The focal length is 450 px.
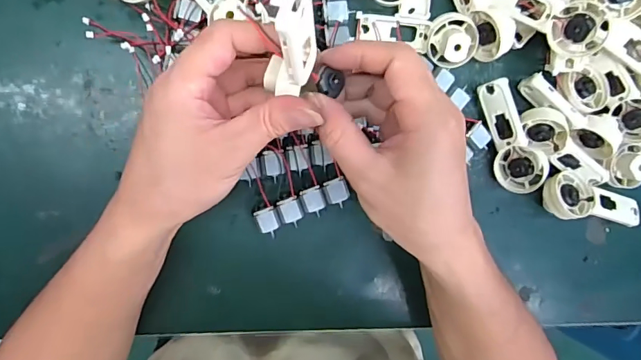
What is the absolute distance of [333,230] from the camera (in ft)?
1.20

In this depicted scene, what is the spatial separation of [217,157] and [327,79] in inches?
2.94

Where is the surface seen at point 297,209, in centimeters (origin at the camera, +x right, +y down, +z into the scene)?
(-1.8, 2.3, 35.3)

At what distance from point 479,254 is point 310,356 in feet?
0.61

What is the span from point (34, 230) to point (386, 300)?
0.28 meters

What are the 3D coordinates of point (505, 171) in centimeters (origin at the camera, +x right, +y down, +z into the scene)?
(15.5, -0.7, 37.2)

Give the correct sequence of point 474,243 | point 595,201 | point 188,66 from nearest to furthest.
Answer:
point 188,66 → point 474,243 → point 595,201

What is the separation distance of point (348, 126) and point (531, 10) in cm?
20.1

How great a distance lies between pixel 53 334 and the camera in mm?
278

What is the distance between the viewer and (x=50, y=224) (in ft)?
1.13

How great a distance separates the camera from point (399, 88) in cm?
23.4

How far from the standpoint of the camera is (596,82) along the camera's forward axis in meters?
0.36

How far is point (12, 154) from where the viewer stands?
335mm

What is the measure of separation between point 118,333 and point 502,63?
357 millimetres

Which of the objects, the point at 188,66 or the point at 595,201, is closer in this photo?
the point at 188,66

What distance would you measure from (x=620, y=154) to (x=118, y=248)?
15.54 inches

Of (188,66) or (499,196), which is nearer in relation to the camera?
(188,66)

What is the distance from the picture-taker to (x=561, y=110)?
0.36 meters

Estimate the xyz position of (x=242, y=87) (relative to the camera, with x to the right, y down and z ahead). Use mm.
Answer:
(-50, -59, 285)

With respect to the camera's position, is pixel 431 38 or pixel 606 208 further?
pixel 606 208

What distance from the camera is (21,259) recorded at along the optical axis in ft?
1.12

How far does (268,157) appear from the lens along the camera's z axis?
34.3 centimetres

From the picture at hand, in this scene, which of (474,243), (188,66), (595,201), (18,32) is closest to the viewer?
(188,66)
